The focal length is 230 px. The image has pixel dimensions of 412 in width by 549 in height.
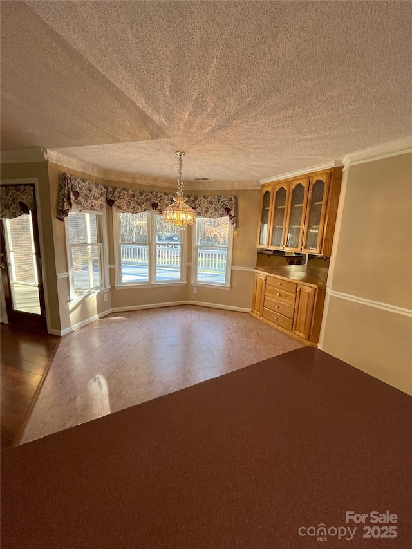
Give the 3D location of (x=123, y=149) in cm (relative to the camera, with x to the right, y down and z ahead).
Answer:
(-92, -138, 259)

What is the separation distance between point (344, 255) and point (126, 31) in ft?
8.51

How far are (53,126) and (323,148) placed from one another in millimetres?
2572

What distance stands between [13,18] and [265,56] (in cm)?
113

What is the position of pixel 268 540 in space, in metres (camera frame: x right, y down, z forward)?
(0.09, 0.37, 0.32)

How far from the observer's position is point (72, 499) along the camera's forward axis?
0.36m

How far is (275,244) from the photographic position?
3777 mm

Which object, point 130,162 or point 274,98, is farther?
point 130,162

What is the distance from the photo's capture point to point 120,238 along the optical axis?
159 inches

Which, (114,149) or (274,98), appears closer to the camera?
(274,98)

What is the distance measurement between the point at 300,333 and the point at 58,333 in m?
3.35

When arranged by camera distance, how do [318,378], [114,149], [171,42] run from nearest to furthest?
[318,378]
[171,42]
[114,149]

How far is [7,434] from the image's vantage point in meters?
1.69

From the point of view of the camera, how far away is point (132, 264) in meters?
4.25

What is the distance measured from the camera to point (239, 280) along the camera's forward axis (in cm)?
441

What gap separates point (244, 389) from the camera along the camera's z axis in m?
0.64

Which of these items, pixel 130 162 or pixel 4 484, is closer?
pixel 4 484

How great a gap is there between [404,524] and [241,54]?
5.42ft

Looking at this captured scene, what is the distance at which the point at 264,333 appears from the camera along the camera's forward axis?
3.56 meters

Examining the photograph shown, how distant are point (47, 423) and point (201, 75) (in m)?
2.59

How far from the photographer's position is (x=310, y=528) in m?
0.34

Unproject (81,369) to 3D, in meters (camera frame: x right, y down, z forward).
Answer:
(-1.32, 1.01, 2.47)

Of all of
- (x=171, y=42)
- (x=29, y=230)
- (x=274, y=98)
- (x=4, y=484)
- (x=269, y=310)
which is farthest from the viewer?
(x=269, y=310)
